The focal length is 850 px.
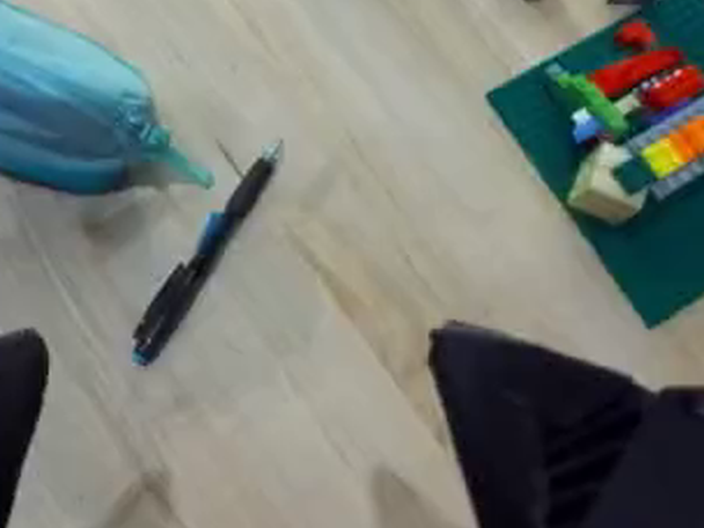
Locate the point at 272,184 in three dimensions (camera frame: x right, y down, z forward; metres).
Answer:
(-0.045, -0.044, 0.470)

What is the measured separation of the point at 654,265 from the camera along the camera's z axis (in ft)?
1.634

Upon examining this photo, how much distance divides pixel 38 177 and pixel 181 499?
0.183 m

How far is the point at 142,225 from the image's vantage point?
0.448 m

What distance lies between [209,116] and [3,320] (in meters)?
0.160

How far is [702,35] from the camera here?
54.8 cm

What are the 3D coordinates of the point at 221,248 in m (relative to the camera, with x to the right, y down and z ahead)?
(-0.071, -0.008, 0.451)

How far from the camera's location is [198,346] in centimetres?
43.5

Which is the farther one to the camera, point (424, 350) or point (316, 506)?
point (424, 350)

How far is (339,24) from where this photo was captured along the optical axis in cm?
50.6

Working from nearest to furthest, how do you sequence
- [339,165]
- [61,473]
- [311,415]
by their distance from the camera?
[61,473] < [311,415] < [339,165]

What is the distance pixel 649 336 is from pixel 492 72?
174mm

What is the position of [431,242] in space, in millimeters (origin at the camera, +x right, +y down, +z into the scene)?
(43, -12, 478)

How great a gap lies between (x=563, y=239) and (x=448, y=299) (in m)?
0.077

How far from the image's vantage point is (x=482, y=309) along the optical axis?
0.473 metres

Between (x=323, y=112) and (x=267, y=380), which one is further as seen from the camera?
(x=323, y=112)

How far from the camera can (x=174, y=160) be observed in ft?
1.446

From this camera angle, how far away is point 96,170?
1.389ft

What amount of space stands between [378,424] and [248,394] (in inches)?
2.72

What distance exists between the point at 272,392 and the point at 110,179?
0.140 m

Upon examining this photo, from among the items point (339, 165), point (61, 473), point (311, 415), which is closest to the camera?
point (61, 473)

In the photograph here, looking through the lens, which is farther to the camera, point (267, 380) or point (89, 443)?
point (267, 380)

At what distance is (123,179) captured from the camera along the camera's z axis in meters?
0.446
